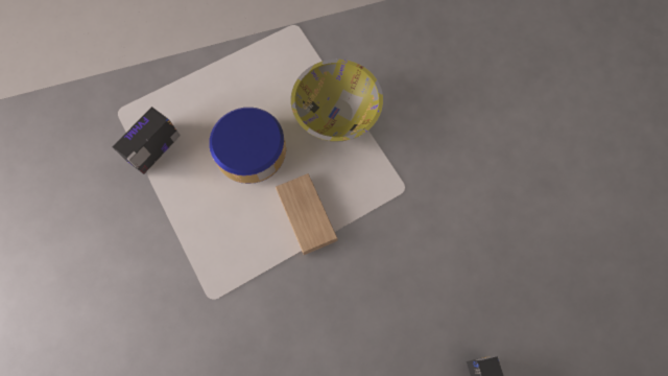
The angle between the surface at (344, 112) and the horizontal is 0°.
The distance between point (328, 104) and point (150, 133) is 0.208m.
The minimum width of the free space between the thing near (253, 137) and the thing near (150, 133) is 0.046m.
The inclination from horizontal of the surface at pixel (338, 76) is 49°.
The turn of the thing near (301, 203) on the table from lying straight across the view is 66°.
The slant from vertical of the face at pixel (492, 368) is 90°.
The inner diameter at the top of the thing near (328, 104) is 0.097m.
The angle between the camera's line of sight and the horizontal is 71°.
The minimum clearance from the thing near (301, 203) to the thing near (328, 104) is 0.042m.
